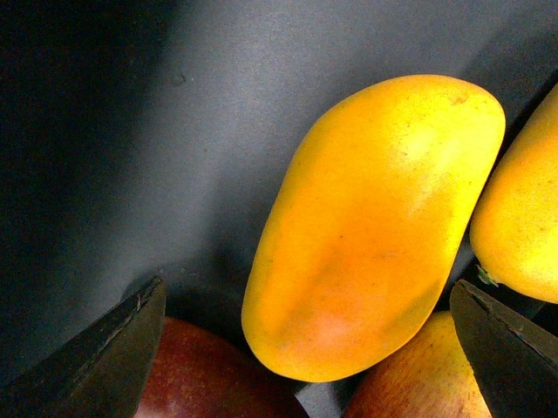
Question: How much deeper does the point at (304, 111) sit in the image than the mango near (374, 226)?
Answer: 1.4 inches

Question: Which sits further from the lens, the point at (270, 51) or the point at (375, 311)?
Answer: The point at (270, 51)

Question: In terms of distance to the camera, which is greater: the point at (64, 65) or the point at (414, 86)?
Answer: The point at (64, 65)

Question: Estimate depth: the point at (452, 150).
Answer: 3.5 inches

Question: Tell me the distance between the camera and the point at (181, 102).
Answer: 5.2 inches

Question: Based on this photo, what's the distance between the point at (375, 311) and the point at (304, 111)?
Answer: 3.0 inches

Question: I want to know how far the point at (452, 150) is from the mango near (374, 226).
Answer: 1.1 inches

